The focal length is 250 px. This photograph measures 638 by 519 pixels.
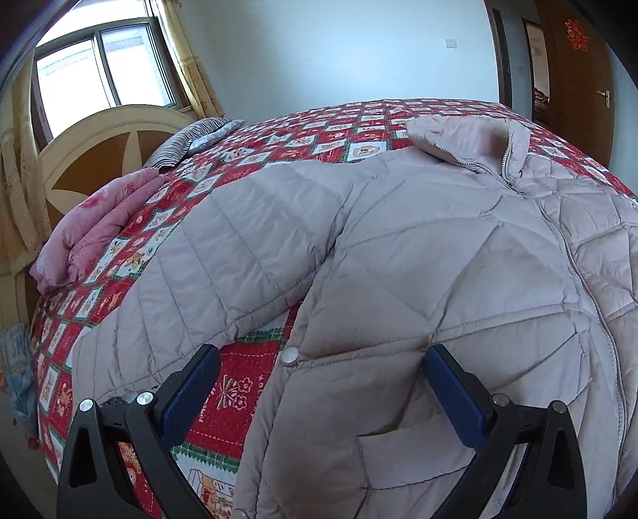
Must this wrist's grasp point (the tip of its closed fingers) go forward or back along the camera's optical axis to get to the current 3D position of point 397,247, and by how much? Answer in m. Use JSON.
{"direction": "forward", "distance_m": 0.024}

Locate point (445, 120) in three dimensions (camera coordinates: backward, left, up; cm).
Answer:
(-30.6, -20.2, 25.3)

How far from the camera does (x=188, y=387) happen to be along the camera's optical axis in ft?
0.246

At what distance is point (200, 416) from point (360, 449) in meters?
0.134

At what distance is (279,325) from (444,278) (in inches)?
5.25

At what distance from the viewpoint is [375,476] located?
80 millimetres

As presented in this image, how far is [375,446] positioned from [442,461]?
3.2 cm

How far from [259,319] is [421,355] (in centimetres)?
13.7

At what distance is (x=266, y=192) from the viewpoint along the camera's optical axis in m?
0.241

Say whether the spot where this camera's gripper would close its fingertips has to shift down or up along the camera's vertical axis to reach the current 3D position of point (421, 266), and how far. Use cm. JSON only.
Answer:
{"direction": "up", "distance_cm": 4.0}

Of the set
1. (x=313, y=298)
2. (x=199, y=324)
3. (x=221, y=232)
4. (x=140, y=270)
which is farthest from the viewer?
(x=140, y=270)

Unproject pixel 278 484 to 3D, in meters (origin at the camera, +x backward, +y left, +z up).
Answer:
(-0.085, 0.021, -0.100)

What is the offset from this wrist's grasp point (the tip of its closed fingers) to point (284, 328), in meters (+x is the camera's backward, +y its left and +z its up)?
(-0.066, 0.031, -0.009)

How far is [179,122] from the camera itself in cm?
124.0

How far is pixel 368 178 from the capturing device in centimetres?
22.9

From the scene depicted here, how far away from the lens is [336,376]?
4.67 inches

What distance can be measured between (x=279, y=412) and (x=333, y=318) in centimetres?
6.2

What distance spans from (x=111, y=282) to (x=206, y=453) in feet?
1.230

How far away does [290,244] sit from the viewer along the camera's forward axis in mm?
211

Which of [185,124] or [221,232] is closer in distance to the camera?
[221,232]

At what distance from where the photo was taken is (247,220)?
0.749 feet

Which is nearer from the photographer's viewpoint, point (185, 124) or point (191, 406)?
point (191, 406)

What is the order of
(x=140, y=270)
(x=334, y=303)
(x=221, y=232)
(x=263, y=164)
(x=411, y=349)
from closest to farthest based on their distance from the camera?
(x=411, y=349) → (x=334, y=303) → (x=221, y=232) → (x=140, y=270) → (x=263, y=164)

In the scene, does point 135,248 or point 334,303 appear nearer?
point 334,303

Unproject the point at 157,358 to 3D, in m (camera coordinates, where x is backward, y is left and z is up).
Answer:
(-0.184, 0.154, -0.078)

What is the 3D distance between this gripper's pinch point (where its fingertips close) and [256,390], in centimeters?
7.6

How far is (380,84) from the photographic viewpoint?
160.6 cm
